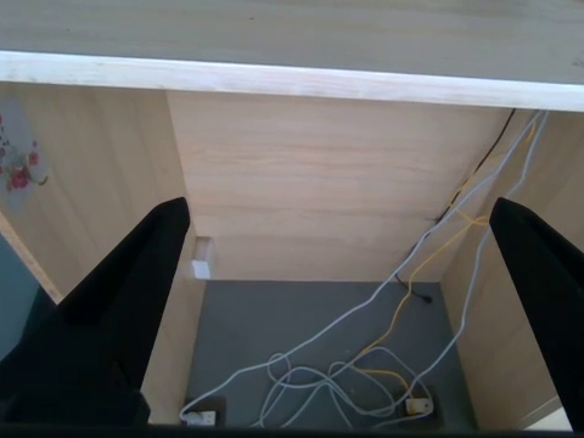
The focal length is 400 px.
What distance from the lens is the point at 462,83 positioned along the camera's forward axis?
230 mm

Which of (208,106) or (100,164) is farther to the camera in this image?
(208,106)

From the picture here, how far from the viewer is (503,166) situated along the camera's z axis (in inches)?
35.73

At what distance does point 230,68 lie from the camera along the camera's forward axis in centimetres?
22.7

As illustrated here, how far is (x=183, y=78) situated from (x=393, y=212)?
877 mm

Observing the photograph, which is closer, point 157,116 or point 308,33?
point 308,33

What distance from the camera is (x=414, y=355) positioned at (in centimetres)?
111.4

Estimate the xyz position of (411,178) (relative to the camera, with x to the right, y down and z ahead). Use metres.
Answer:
(0.289, -0.096, 0.962)

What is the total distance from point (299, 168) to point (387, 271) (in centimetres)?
48.9

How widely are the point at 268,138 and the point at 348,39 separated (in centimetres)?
62.9

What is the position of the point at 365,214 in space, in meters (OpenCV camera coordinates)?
(0.194, -0.009, 1.050)

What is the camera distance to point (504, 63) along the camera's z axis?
246mm

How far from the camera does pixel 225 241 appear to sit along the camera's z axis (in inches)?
44.24

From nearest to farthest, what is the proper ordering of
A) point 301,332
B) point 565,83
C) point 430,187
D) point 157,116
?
1. point 565,83
2. point 157,116
3. point 430,187
4. point 301,332

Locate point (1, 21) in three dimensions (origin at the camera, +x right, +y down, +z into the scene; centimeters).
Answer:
(-17.0, -11.6, 25.2)

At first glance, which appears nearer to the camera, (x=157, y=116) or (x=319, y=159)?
(x=157, y=116)

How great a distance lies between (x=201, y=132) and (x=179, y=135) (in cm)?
4.8

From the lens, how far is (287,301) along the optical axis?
1219 mm

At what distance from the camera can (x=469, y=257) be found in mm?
1081

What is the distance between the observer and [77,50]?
23.1 centimetres

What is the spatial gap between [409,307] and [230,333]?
53.3 cm

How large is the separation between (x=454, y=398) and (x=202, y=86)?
1099 mm

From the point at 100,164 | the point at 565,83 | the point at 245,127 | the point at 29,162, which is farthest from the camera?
the point at 245,127
